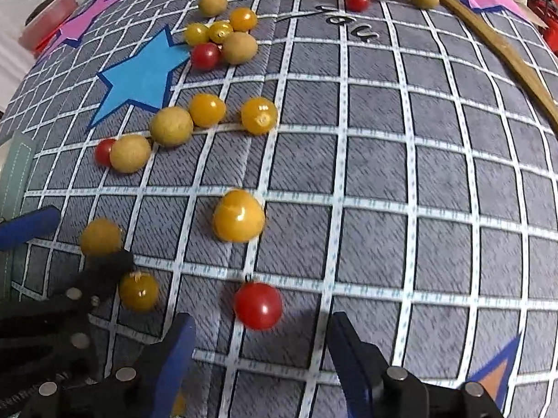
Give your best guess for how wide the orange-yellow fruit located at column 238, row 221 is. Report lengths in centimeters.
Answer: 2.3 cm
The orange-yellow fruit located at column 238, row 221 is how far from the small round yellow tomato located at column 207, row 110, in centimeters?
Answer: 7.5 cm
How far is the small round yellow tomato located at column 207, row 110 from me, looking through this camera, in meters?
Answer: 0.146 m
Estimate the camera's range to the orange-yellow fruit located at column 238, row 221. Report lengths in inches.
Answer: 4.8 in
